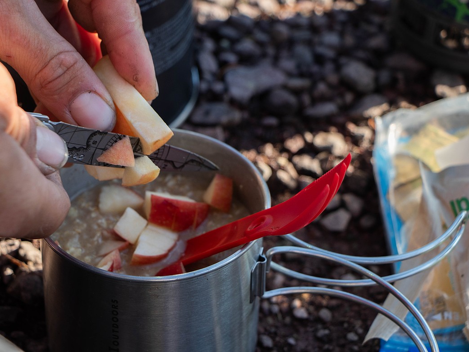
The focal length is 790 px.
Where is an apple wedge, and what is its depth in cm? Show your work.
Pixel: (132, 109)
Endpoints: (97, 62), (158, 147)
Span in the image = √((158 - 97)² + (147 - 62)²) = 105 px
True span ≈ 4.5 cm
Distance = focal length · true span / span in the image = 790 · 4.5 / 105 = 33.9 cm
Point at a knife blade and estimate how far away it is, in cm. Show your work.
Pixel: (103, 139)
Endpoints: (28, 112), (218, 168)
Span in the image = √((218 - 28)² + (168 - 112)²) = 198 px
True span ≈ 8.2 cm
Distance = focal length · true span / span in the image = 790 · 8.2 / 198 = 32.7 cm
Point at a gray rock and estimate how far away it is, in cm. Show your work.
Pixel: (252, 81)
Endpoints: (227, 87), (285, 74)
Span in the image = √((285 - 227)² + (87 - 74)²) = 59 px
True span ≈ 4.4 cm
Distance = focal length · true span / span in the image = 790 · 4.4 / 59 = 58.9 cm
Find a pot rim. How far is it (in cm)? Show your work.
Pixel: (193, 272)
Endpoints: (96, 274), (266, 183)
Span in the image = √((266 - 96)² + (274 - 183)²) = 193 px
True span ≈ 7.6 cm
Distance = focal length · true span / span in the image = 790 · 7.6 / 193 = 31.1 cm
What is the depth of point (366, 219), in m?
0.483
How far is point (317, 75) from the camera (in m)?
0.604
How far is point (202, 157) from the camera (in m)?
0.386
